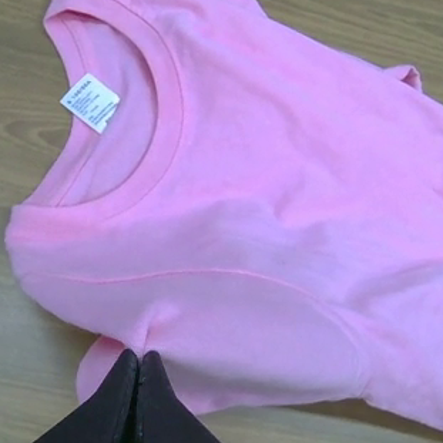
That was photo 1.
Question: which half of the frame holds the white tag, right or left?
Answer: left

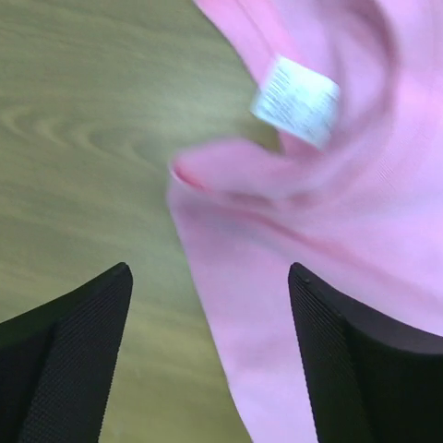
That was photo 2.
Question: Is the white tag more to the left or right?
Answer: right

